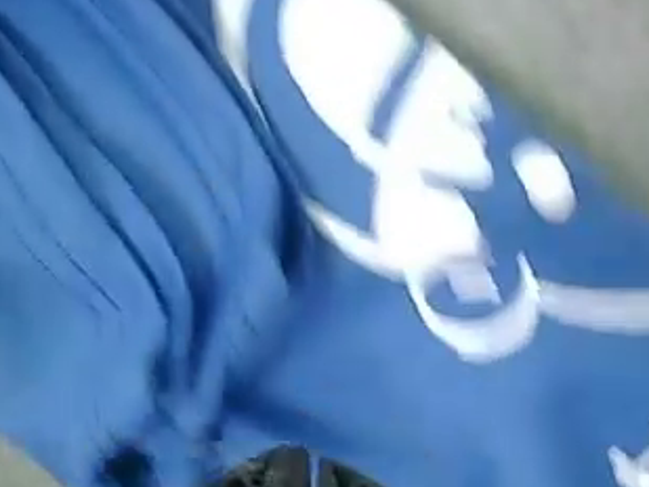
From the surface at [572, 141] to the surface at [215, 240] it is 8.5 cm.
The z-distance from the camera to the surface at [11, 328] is 23.0 cm.
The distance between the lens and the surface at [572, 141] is 21.4 cm.
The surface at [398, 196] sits 21.9 cm from the camera.
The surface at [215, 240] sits 22.3 cm from the camera.
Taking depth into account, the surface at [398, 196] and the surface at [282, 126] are 3.0 cm apart.
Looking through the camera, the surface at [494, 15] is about 20.9 cm away.
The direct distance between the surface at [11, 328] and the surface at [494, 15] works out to 13.4 cm.
